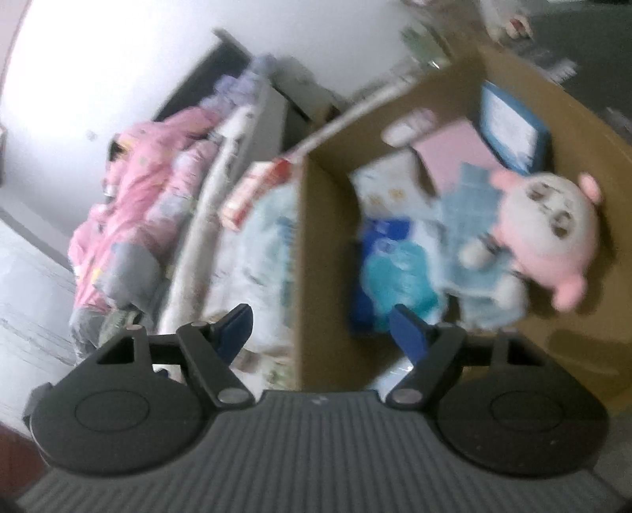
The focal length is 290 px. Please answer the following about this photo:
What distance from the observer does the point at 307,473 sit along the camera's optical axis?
0.04 m

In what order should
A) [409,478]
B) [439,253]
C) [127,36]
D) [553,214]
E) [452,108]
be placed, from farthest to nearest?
[127,36]
[452,108]
[439,253]
[553,214]
[409,478]

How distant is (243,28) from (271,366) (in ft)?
6.53

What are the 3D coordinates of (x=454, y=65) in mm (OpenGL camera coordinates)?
(163, 219, -291)

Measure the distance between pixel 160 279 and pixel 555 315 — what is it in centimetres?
90.9

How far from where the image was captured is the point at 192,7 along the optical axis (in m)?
1.34

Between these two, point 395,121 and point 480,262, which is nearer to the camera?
point 480,262

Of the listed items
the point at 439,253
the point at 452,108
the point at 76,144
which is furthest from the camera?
the point at 76,144

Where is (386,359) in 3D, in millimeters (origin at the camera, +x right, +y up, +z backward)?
(64, -117, -274)

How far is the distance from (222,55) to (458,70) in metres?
1.86

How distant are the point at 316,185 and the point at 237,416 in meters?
0.33

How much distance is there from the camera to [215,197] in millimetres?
806

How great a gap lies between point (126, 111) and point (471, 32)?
8.404 feet

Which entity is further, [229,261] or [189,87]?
[189,87]

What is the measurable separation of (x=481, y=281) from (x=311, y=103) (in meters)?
2.03

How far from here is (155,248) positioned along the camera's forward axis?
795mm

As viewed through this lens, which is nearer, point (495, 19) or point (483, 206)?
point (483, 206)

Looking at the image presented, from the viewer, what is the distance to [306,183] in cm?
35.1

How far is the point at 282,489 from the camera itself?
33mm

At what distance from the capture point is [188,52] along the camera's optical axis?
1600mm

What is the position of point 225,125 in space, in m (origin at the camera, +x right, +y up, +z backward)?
(-0.521, 0.630, -1.441)

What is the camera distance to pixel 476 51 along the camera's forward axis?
0.27 m

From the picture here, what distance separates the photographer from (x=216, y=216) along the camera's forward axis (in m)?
0.76
